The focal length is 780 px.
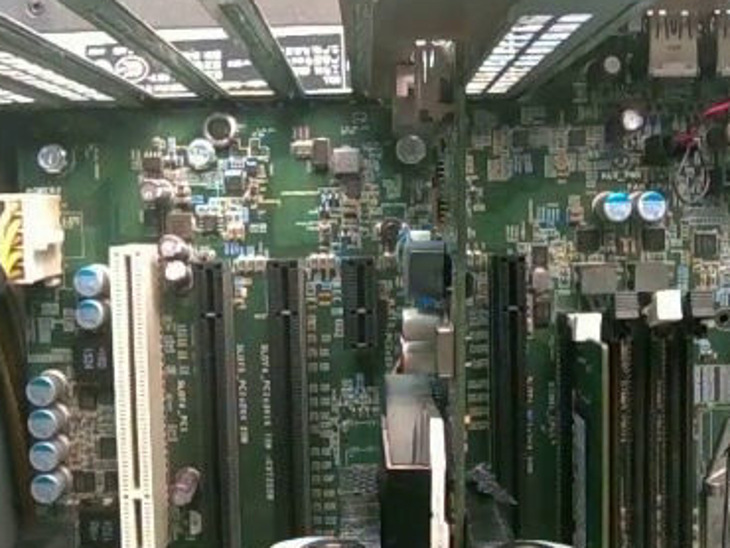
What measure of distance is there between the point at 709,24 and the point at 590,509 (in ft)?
0.434

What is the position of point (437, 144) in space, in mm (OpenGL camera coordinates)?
(20, 36, -216)

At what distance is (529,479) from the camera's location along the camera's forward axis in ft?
0.727

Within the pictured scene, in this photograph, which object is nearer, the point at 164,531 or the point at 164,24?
the point at 164,24

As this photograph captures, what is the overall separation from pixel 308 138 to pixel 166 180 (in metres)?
0.041

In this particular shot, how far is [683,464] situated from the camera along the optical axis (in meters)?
0.220

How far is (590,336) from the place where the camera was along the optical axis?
7.86 inches

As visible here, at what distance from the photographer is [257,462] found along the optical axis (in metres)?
0.223

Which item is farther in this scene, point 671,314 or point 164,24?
point 671,314

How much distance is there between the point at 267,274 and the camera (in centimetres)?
21.5

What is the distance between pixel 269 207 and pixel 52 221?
2.29 inches

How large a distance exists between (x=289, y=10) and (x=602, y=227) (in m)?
0.123

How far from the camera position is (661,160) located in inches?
8.33

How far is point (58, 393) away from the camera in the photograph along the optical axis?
0.712 ft

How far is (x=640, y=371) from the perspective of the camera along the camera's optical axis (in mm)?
216

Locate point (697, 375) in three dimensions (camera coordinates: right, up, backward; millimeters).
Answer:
(95, -29, -220)

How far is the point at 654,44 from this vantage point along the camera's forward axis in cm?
19.8

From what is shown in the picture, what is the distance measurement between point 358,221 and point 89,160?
7.7cm

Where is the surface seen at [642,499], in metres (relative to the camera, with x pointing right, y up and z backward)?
(0.079, -0.064, -0.220)

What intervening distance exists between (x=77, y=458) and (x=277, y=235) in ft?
0.279

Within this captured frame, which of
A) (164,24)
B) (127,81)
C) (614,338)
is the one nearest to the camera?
(164,24)

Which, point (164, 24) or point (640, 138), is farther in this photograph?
point (640, 138)

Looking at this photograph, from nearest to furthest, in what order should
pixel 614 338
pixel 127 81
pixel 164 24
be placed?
pixel 164 24, pixel 127 81, pixel 614 338
